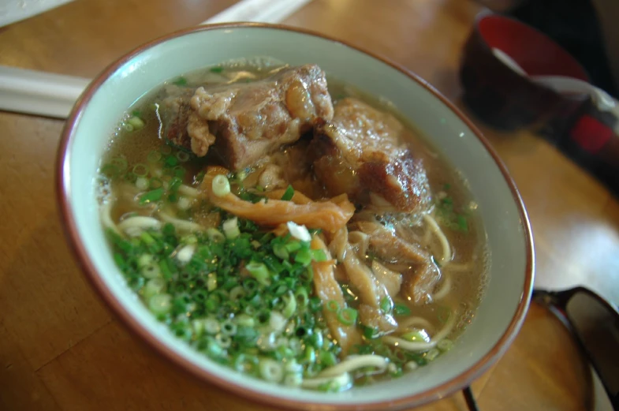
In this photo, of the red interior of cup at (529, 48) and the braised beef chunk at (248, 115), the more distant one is the red interior of cup.
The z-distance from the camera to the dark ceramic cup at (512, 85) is 0.34 meters.
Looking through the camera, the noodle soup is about 0.24 meters away.
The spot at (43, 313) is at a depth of 0.22 meters.
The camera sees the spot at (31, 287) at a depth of 0.22 meters.
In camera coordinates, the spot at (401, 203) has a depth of 0.27 meters.
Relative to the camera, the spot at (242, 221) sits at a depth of 0.25 meters.
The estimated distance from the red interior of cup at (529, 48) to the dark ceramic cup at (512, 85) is 0.09 meters.
